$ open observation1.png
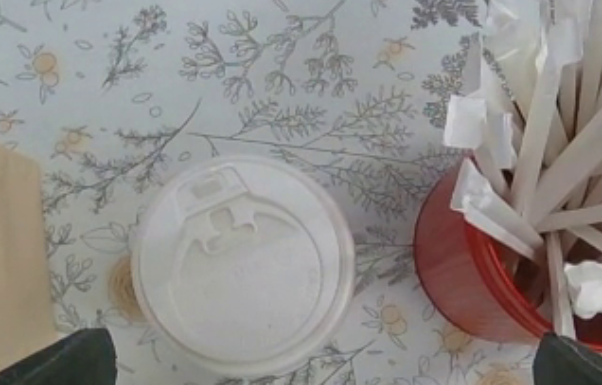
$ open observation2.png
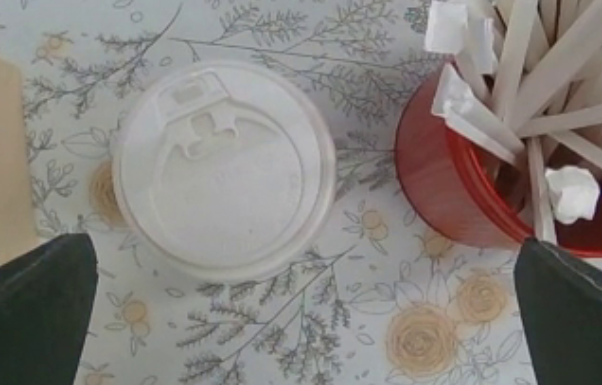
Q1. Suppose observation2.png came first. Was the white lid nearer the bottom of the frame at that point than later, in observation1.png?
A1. no

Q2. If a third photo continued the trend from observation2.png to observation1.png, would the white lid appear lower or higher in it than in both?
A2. lower

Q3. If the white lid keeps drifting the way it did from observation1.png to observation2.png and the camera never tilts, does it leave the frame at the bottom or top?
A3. top

